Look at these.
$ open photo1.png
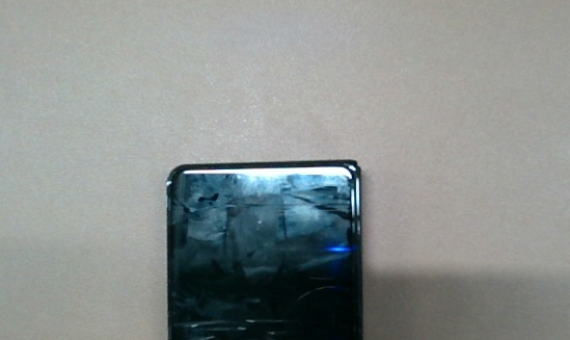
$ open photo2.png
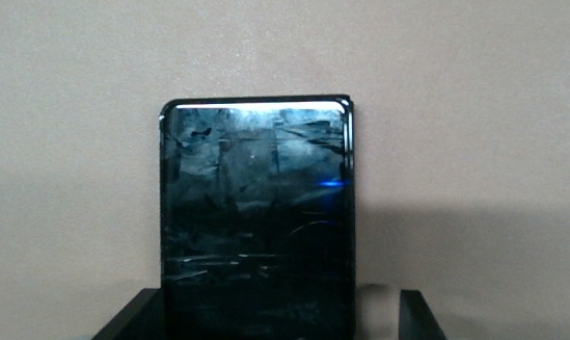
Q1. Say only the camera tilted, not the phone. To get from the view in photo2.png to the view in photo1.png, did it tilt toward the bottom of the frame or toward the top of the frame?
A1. toward the top of the frame

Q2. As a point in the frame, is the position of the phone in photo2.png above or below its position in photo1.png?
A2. above

